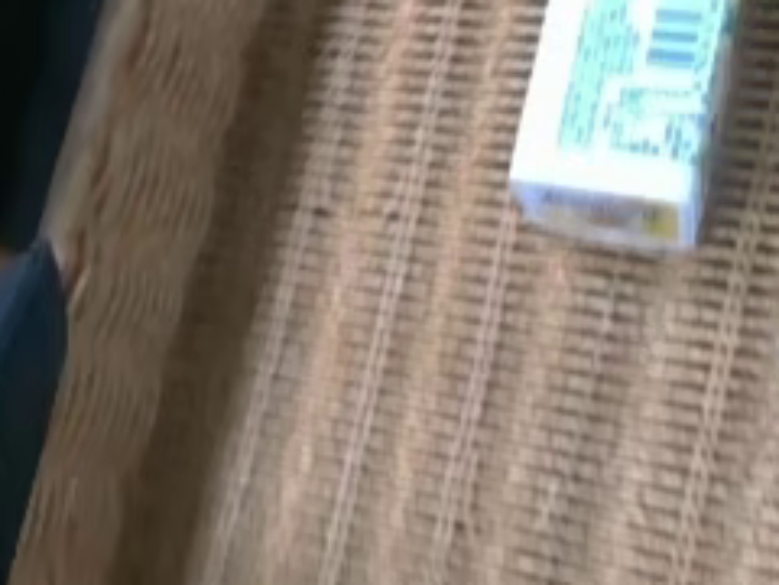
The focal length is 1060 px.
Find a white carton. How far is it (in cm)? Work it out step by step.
Pixel: (631, 60)
Opposite edges: (543, 27), (725, 60)
Size in the image = sqrt((725 - 543)**2 + (60 - 27)**2) = 185 px
Real size ~ 4.1 cm
Depth = focal length * real size / size in the image = 1060 * 4.1 / 185 = 23.5 cm
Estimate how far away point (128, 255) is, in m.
0.274
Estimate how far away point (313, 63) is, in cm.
30.9
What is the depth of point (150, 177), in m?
0.277
